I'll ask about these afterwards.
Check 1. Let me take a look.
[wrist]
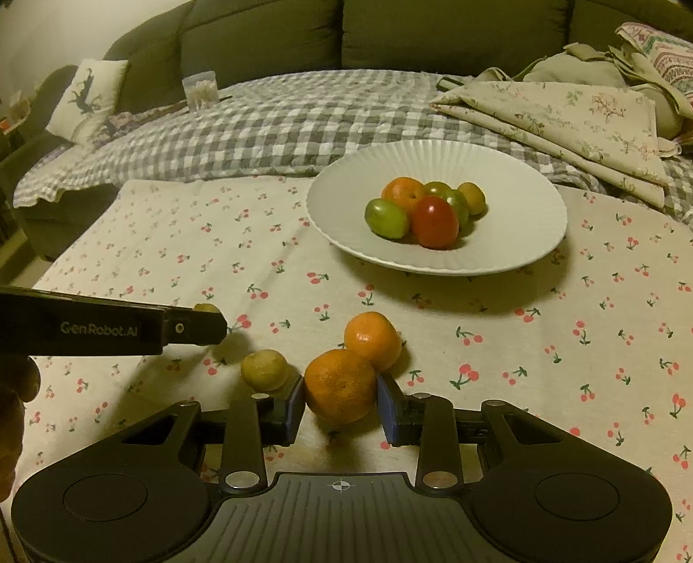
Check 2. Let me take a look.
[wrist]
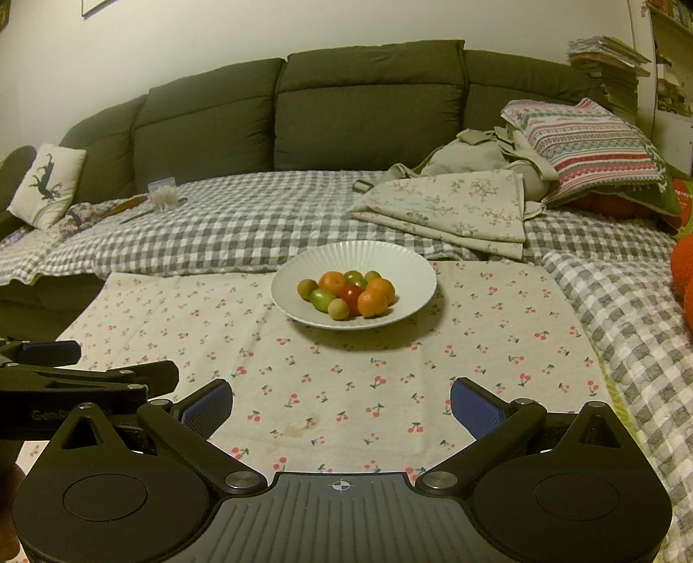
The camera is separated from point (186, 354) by 0.383 m.
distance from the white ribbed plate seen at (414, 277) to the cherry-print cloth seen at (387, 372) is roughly 0.152 m
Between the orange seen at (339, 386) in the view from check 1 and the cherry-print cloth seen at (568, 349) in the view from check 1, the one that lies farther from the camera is the cherry-print cloth.
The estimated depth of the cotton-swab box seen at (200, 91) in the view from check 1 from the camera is 0.560 m.
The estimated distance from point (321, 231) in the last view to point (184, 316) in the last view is 0.257 m.
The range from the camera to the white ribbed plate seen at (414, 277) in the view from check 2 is 0.444 m.
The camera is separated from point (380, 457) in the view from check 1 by 0.150 m.
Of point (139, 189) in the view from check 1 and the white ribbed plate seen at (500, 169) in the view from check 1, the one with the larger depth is point (139, 189) in the view from check 1.
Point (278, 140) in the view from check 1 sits 0.389 m from the camera.
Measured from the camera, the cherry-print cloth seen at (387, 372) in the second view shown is 0.339 m away.
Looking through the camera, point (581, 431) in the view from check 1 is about 0.137 m away.
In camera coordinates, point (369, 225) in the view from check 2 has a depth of 0.550 m.
